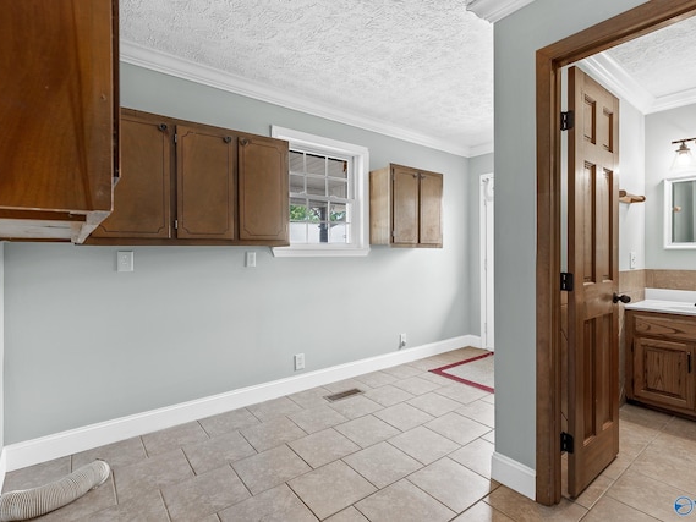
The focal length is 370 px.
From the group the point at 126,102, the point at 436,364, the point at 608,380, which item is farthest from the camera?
the point at 436,364

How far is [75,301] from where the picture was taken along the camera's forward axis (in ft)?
8.03

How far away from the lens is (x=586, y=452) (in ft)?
6.46

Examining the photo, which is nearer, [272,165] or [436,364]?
[272,165]

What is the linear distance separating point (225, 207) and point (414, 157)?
255 cm

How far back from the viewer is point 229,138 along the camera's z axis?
2701 millimetres

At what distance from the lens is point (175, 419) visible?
2.78 m

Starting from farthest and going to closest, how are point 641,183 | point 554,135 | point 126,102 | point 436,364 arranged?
point 436,364 > point 641,183 > point 126,102 > point 554,135

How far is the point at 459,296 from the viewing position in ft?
16.4

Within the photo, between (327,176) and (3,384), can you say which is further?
(327,176)

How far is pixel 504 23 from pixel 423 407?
274 centimetres

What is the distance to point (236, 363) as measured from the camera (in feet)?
10.1

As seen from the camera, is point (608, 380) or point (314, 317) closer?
point (608, 380)

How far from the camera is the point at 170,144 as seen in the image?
2.46 metres

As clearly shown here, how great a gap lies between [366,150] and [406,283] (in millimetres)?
1578

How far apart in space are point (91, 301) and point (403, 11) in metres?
2.73

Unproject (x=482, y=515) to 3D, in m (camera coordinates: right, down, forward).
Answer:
(0.66, 1.24, 1.79)

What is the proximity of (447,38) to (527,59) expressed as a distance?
798mm

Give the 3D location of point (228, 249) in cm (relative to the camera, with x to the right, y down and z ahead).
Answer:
(-97, -9, 302)

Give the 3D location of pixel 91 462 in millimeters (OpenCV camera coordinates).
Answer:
(-1568, 1232, 2281)

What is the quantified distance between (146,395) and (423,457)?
1.98 metres

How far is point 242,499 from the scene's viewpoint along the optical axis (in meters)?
1.95

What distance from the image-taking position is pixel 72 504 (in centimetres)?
193
